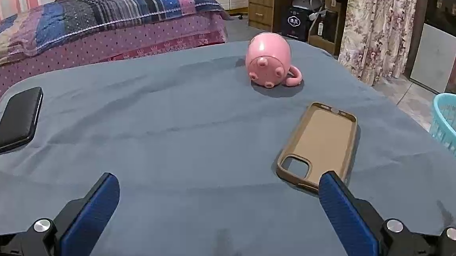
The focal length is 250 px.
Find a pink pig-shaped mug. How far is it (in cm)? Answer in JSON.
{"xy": [268, 61], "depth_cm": 36.6}
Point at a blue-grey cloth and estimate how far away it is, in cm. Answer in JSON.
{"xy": [178, 132], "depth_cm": 30.4}
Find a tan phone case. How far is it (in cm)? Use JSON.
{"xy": [320, 146], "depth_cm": 27.2}
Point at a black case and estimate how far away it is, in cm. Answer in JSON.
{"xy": [19, 118], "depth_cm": 30.0}
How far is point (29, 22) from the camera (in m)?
1.092
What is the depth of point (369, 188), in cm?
21.4
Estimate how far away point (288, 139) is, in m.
0.286
